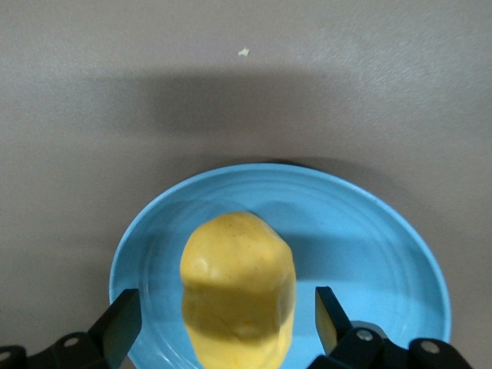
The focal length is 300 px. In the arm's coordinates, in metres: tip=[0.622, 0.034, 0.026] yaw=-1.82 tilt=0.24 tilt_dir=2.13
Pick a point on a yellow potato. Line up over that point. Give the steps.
Yellow potato: at (236, 268)
Where the gripper would land: (228, 293)
Gap right in the image ≈ 0.009 m
Gap up in the image ≈ 0.026 m
Image right, in the arm's axes = (cos(yaw), sin(yaw)) = (cos(-1.82), sin(-1.82)) = (-0.247, -0.969)
Image up, in the arm's axes = (-sin(yaw), cos(yaw)) = (0.969, -0.247)
Move = gap right * image right + gap up * image up = 0.009 * (-0.247, -0.969) + 0.026 * (0.969, -0.247) = (0.023, -0.015) m
Goal = tip + move = (0.622, 0.034) + (0.023, -0.015) = (0.645, 0.019) m
Length of the move = sqrt(0.023^2 + (-0.015)^2) = 0.027 m
Lined up already (within 0.02 m)? 0.027 >= 0.02, so no
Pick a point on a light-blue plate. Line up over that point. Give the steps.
Light-blue plate: at (354, 246)
Where the gripper would land: (228, 293)
Gap right in the image ≈ 0.070 m
Gap up in the image ≈ 0.020 m
Image right, in the arm's axes = (cos(yaw), sin(yaw)) = (cos(-1.82), sin(-1.82)) = (-0.247, -0.969)
Image up, in the arm's axes = (-sin(yaw), cos(yaw)) = (0.969, -0.247)
Move = gap right * image right + gap up * image up = 0.070 * (-0.247, -0.969) + 0.020 * (0.969, -0.247) = (0.002, -0.073) m
Goal = tip + move = (0.622, 0.034) + (0.002, -0.073) = (0.624, -0.039) m
Length of the move = sqrt(0.002^2 + (-0.073)^2) = 0.073 m
Lined up already (within 0.02 m)? 0.073 >= 0.02, so no
